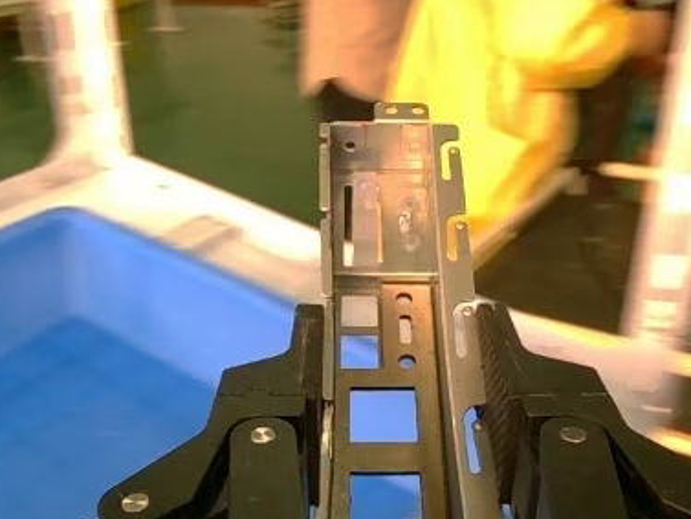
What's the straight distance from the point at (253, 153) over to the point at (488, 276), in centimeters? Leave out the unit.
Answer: 267.2
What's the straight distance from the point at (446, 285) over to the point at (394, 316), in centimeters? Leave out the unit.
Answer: 1.3
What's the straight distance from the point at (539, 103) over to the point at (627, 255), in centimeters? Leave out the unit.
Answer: 29.9
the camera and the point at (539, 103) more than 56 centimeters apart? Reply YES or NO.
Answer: YES
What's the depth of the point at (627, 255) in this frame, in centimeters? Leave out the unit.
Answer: 136.1
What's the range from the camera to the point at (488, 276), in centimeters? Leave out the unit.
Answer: 126.6
